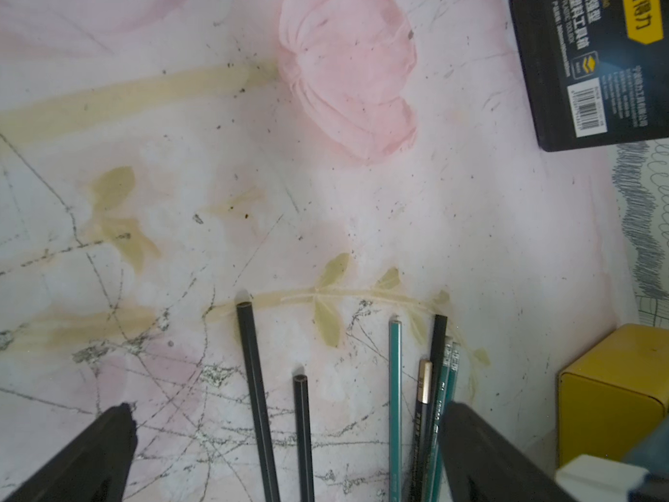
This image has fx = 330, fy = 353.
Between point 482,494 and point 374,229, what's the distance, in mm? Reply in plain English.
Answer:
approx 135 mm
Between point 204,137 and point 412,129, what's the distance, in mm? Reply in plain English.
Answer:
approx 140 mm
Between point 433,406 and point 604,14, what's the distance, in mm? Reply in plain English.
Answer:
approx 284 mm
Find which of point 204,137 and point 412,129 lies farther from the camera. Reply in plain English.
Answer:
My answer is point 412,129.
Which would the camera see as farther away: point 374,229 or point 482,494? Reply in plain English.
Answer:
The farther one is point 374,229.
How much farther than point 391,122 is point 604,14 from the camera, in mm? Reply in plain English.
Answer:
I'd say 47 mm.
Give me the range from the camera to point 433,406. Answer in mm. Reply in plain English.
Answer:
The camera is 238 mm from point 433,406.
